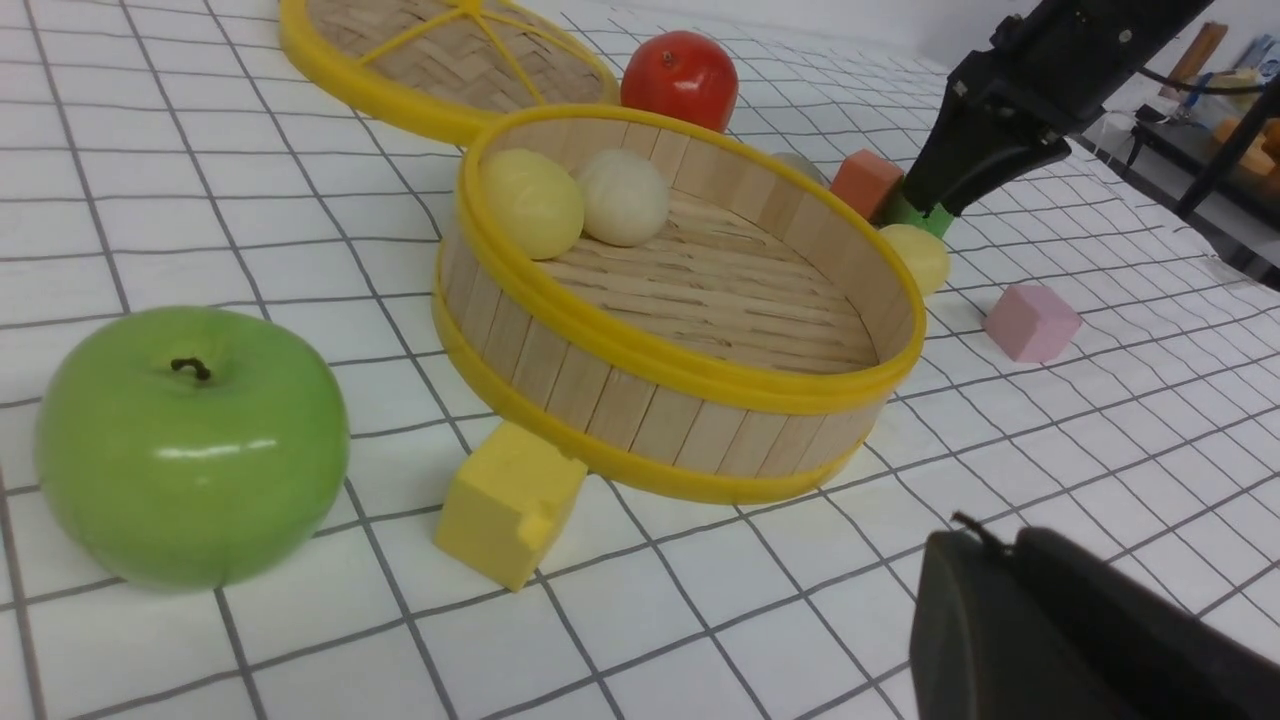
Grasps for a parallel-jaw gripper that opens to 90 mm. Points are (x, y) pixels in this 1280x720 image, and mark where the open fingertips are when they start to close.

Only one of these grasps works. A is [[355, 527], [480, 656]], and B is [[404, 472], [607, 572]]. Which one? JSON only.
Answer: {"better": "B", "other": "misses"}

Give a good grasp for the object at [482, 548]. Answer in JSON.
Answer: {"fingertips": [[434, 480], [578, 563]]}

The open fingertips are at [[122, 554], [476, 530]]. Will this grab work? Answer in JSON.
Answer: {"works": false, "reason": "slips"}

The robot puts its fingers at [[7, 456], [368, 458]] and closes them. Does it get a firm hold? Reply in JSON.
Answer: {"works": true}

